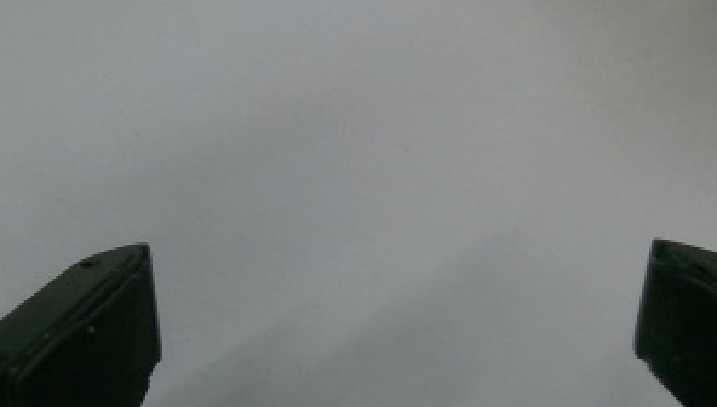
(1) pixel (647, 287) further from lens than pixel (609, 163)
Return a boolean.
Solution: False
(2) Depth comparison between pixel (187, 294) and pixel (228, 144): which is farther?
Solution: Pixel (228, 144).
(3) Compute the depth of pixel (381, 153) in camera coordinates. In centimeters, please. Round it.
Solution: Roughly 16 cm.
